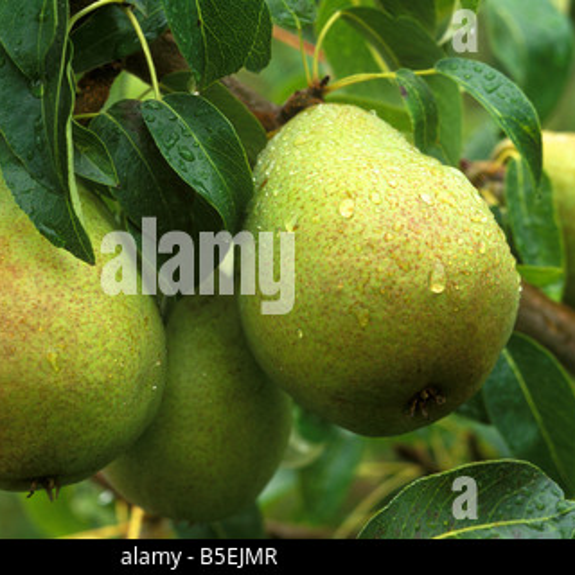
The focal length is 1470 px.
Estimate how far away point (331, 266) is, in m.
0.387
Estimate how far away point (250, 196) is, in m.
0.416
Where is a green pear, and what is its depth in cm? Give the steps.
Location: (376, 274)
Edges: (326, 105), (423, 424)
Apparent span = √((423 − 326)² + (424 − 105)²) = 333 px
Physical span ≈ 8.9 cm
Depth = focal length × physical span ÷ apparent span = 1470 × 8.9 ÷ 333 = 39.3 cm
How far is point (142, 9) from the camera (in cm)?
41.5
